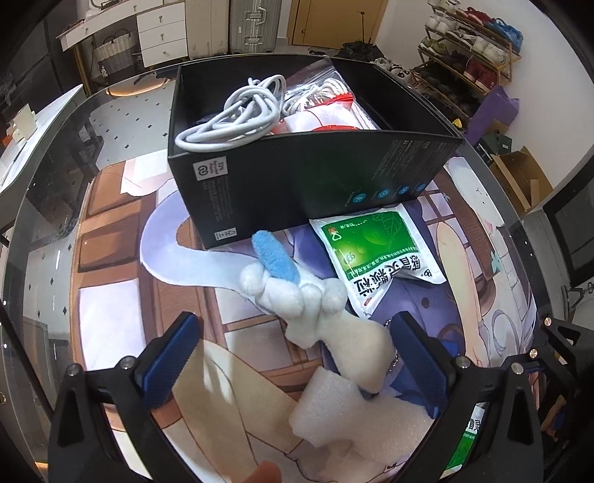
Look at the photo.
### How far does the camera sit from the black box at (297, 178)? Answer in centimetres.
10.4 centimetres from the camera.

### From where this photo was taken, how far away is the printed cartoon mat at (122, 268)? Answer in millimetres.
117 millimetres.

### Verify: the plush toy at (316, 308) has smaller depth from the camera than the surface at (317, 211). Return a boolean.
True

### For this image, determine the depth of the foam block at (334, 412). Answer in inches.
3.3 inches or so.

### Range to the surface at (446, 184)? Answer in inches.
7.9 inches from the camera.

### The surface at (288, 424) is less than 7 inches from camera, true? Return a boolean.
True

